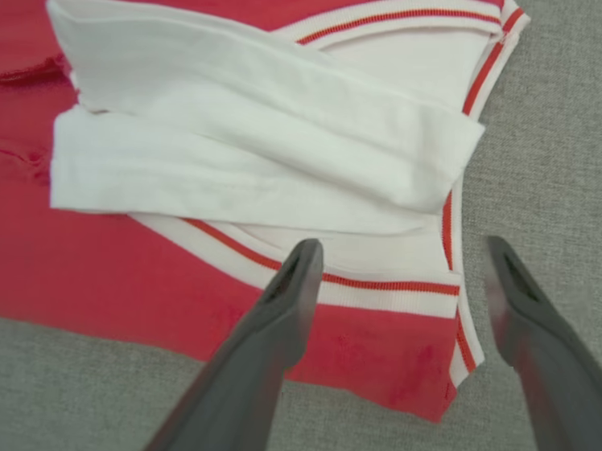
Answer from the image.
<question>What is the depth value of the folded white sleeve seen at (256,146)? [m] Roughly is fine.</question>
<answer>0.14 metres.</answer>
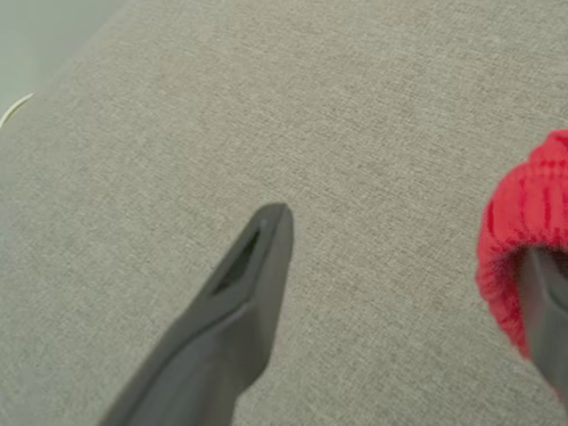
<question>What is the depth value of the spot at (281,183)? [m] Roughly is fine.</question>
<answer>0.30 metres.</answer>
